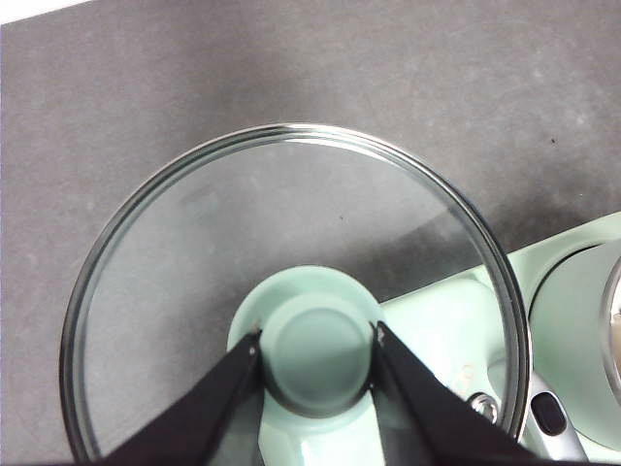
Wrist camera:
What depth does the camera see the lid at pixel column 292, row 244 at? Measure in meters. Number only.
0.397
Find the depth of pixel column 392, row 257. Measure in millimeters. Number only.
400
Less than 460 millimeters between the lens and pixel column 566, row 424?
Yep
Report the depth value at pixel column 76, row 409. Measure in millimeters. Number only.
143
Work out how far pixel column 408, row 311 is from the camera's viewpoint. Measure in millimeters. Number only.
304
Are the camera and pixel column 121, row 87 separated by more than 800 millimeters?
Nope
